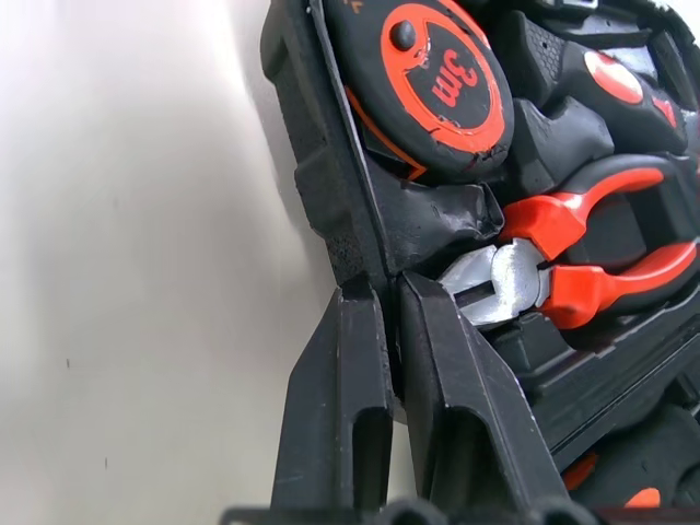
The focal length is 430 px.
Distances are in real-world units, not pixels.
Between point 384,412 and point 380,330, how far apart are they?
0.02 m

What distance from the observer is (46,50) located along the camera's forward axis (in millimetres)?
108

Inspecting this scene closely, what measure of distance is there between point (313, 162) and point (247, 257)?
3.1 centimetres

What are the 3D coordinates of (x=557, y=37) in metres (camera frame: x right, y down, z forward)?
(0.071, -0.077, 0.145)

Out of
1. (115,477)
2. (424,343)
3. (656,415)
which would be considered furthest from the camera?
(656,415)

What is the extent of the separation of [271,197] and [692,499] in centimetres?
16.3

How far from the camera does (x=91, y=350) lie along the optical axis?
0.09m

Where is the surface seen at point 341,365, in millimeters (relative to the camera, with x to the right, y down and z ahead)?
(-1, 16, 66)

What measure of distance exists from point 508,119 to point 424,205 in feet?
0.12

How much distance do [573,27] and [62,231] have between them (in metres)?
0.17

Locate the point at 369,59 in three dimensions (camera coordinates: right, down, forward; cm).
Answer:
(0.4, -4.5, 9.5)

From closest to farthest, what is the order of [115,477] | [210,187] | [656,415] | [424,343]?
[424,343] → [115,477] → [210,187] → [656,415]

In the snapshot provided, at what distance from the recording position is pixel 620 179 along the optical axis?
0.13m

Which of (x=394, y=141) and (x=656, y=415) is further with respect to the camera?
(x=656, y=415)

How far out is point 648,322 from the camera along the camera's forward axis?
13.2 centimetres

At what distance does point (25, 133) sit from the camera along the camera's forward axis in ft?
0.33

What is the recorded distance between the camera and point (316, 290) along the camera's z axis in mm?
120

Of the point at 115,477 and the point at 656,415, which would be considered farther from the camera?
the point at 656,415

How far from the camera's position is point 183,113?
117 mm

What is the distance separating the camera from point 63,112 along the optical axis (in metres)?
0.11

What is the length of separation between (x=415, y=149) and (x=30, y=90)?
94mm

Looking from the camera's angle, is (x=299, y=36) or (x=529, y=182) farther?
(x=529, y=182)

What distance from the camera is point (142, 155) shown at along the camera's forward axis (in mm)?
111
